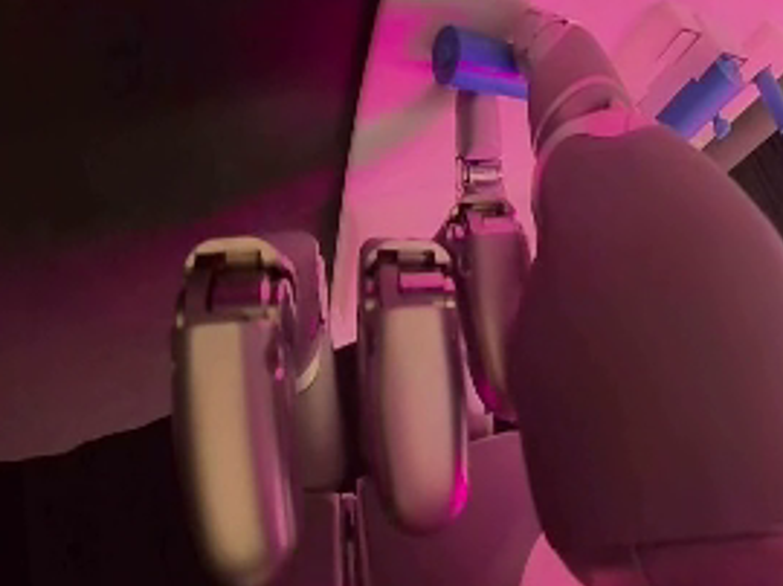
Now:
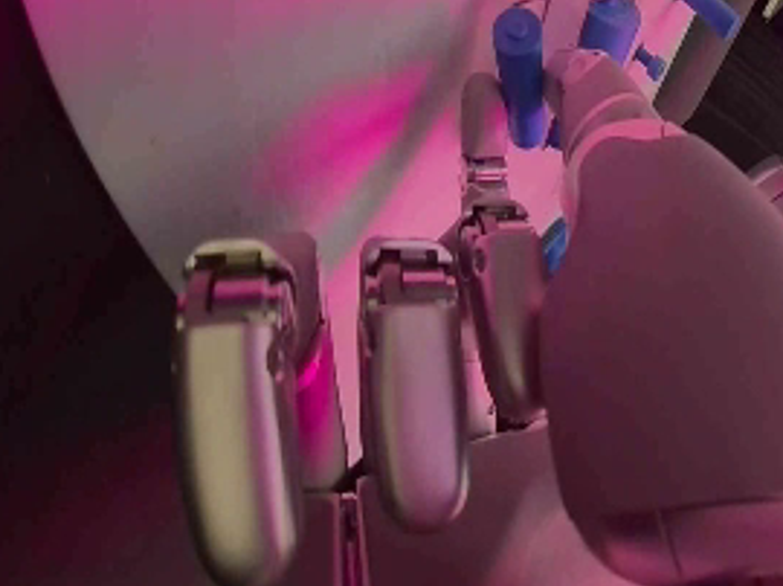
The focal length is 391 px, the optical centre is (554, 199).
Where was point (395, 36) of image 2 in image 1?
[606, 2]
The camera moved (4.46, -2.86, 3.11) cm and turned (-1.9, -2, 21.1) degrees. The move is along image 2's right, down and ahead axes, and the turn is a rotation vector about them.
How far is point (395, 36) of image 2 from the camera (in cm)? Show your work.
Match in image 1: (606, 2)
Lens distortion: too large to triangulate
Depth by eye ≈ 9.9 cm
